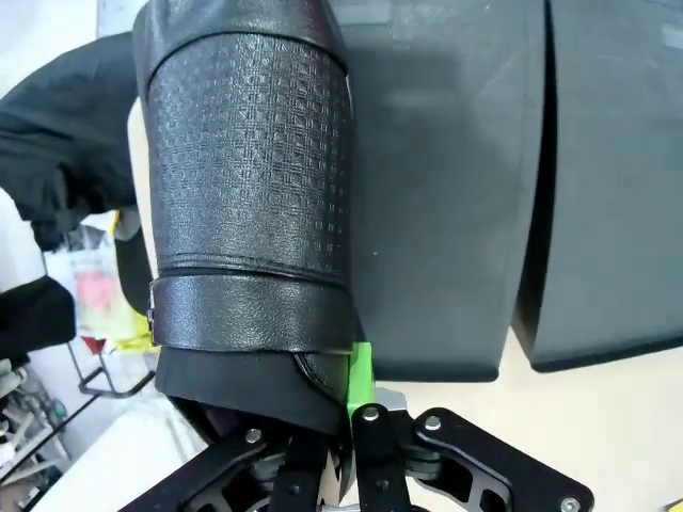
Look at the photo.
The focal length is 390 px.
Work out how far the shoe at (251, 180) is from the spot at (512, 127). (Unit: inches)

Roughly 5.3 in

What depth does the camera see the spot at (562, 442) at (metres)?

Roughly 0.330 m

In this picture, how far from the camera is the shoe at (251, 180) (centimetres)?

Roughly 10.2 cm

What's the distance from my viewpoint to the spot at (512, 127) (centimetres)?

Roughly 17.1 cm

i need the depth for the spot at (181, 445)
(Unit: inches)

Roughly 62.0 in

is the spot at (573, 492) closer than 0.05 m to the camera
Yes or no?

No

